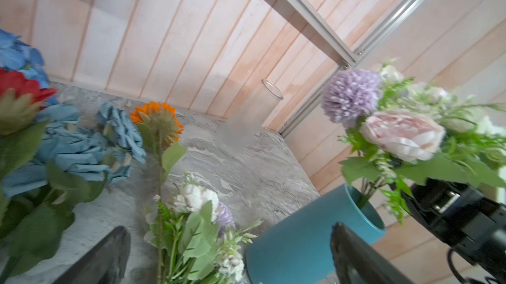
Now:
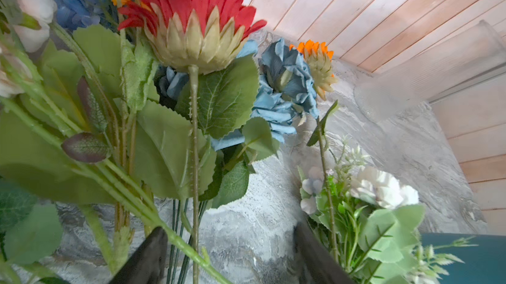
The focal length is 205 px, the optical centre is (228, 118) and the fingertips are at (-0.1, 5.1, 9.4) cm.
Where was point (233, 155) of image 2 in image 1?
[43, 200]
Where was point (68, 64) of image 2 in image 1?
out of view
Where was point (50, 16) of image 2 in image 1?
out of view
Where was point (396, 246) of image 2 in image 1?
[204, 239]
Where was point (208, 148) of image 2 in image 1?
out of view
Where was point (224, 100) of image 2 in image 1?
[14, 151]
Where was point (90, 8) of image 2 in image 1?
out of view
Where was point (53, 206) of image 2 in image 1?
out of view
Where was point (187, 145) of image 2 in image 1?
out of view
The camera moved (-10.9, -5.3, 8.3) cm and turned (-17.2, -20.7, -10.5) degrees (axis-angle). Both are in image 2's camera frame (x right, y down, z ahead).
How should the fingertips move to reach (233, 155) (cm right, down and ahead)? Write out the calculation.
Same point in image 1: (43, 200)
Lens distortion: small
Corrected for the turn = (43, 200) rotated by (17.2, 20.7, 10.5) degrees = (149, 105)
Shift in x = 149 - 233 = -84 px
Pixels from centre = 149 - 228 = -79 px
Depth = (focal length * move right - pixels from centre * move ahead) / shift = (205 * (-10.9) - (-79) * 8.3) / (-84) = (-2234.5 - (-655.7)) / (-84) = -1578.8 / (-84) = 18.8 cm
Right of the camera ~ 0.4 cm
Down from the camera ~ 3.2 cm
From the fingertips = (right, down, depth) - fingertips = (0.4, 3.2, 18.8) - (-0.1, 5.1, 9.4) = (0.5, -1.9, 9.4) cm
Between the fingers? no
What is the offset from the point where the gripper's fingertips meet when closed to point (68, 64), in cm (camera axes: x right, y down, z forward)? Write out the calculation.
Same point in image 1: out of view, so can't triangulate
Depth by eye ~ 14.8 cm
Right of the camera ~ -11.6 cm
Down from the camera ~ -3.7 cm
From the fingertips = (right, down, depth) - fingertips = (-11.6, -3.7, 14.8) - (-0.1, 5.1, 9.4) = (-11.5, -8.8, 5.4) cm
Between the fingers? no
